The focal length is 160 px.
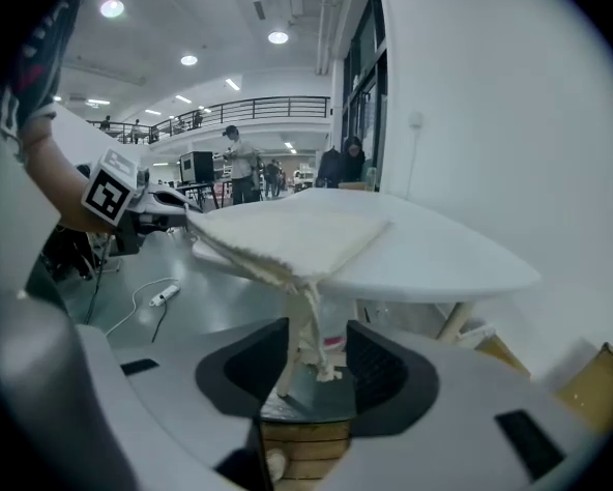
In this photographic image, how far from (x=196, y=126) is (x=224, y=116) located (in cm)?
140.5

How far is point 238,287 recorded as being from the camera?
1.29 metres

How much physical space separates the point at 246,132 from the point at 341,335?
21.871 ft

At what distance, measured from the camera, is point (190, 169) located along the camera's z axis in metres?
1.96

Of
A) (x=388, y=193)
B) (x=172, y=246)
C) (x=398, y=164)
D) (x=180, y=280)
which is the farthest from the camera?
(x=172, y=246)

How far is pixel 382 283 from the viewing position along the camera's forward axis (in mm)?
126

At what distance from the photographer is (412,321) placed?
0.50 m

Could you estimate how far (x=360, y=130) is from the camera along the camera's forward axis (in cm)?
237.9

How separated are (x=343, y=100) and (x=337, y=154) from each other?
221.6 cm

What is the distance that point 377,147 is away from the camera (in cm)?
181.7

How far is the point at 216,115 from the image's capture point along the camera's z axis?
4.61m

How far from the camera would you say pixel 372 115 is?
6.485 feet

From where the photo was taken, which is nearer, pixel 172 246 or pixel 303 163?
pixel 172 246

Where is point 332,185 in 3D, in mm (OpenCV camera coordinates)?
(641, -1467, 3618)

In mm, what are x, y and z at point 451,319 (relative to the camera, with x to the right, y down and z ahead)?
(313, 165, 239)

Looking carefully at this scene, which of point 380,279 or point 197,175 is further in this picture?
point 197,175

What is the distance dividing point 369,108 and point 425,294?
329.7 centimetres

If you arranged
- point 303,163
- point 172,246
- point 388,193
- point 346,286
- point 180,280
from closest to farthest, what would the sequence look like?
point 346,286, point 388,193, point 180,280, point 172,246, point 303,163

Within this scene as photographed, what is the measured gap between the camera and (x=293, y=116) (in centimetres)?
462.6

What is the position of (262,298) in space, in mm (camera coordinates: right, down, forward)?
(-354, 427, 1192)

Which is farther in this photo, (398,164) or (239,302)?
(239,302)

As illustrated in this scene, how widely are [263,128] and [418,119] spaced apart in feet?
19.25

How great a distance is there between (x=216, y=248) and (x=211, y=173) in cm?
275.9
